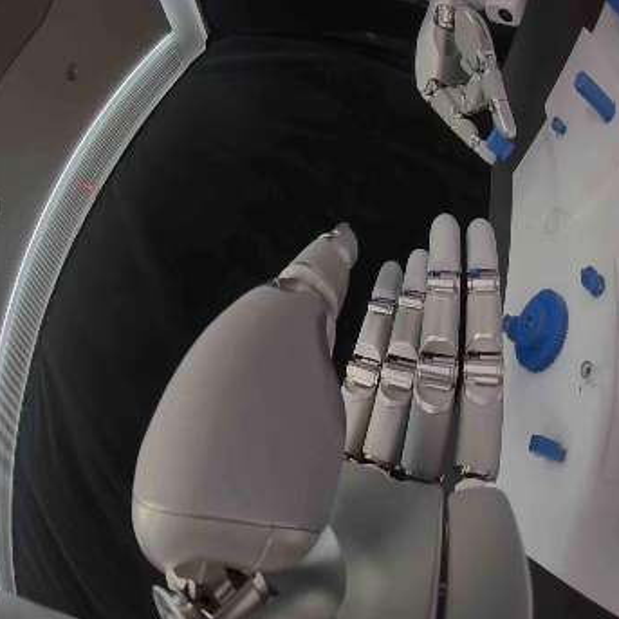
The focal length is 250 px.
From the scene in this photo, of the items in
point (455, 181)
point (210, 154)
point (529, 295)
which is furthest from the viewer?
point (210, 154)

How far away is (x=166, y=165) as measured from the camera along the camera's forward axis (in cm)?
81.1

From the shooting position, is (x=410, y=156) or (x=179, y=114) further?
(x=179, y=114)

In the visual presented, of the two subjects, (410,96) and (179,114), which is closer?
(410,96)

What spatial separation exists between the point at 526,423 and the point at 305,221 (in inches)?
23.22

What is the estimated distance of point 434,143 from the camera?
0.642m

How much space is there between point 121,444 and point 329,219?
794 millimetres

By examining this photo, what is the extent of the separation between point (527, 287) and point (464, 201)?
19.26 inches

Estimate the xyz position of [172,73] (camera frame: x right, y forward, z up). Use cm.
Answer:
(-76.0, 99.8, 105.5)

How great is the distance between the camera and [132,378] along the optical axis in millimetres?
604

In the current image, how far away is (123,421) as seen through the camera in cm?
57.3

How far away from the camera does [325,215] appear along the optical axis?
2.086 feet

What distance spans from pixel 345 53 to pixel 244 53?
51.5cm

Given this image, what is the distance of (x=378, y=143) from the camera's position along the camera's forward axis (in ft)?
2.194

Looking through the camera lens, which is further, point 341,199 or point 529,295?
point 341,199

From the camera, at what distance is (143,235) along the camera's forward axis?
2.416 ft

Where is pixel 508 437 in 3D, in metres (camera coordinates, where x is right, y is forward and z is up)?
(0.180, 0.167, -0.092)

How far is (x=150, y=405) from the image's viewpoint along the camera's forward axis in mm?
576

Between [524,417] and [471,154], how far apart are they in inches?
29.08

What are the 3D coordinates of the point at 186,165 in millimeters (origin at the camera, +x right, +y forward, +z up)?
(-451, 784, 428)

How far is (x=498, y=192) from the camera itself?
31.7 cm

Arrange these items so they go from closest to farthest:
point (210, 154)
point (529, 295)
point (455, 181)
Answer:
point (529, 295) → point (455, 181) → point (210, 154)

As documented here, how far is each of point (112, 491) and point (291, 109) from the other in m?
1.162
